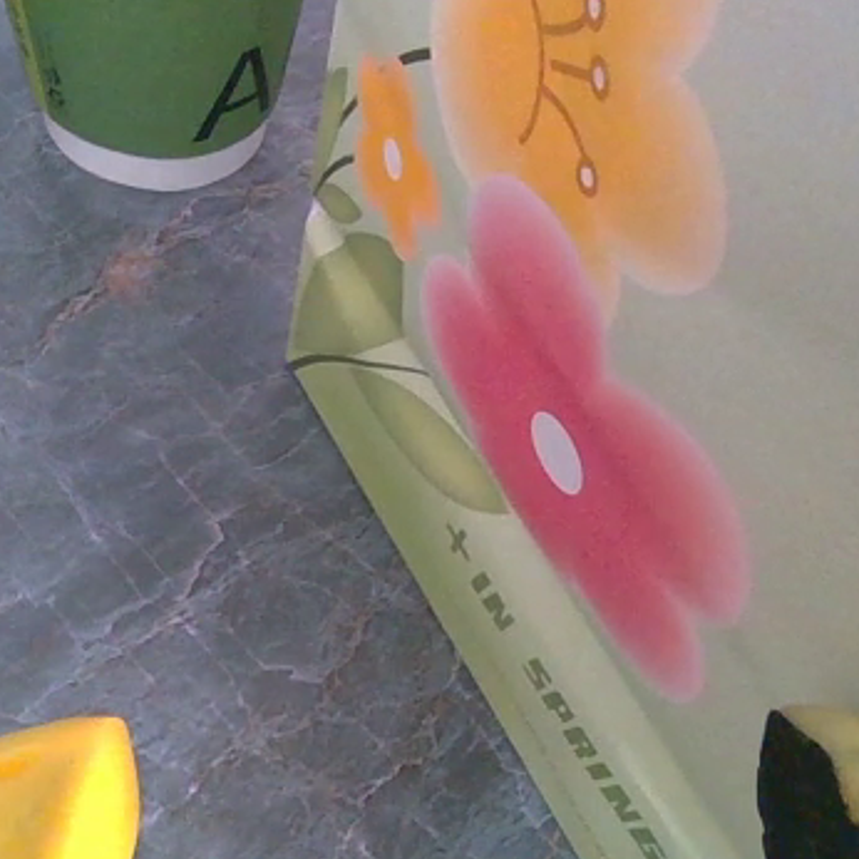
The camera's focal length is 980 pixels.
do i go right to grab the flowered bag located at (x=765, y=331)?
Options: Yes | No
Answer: Yes
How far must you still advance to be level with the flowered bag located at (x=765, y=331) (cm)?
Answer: 1.6 cm
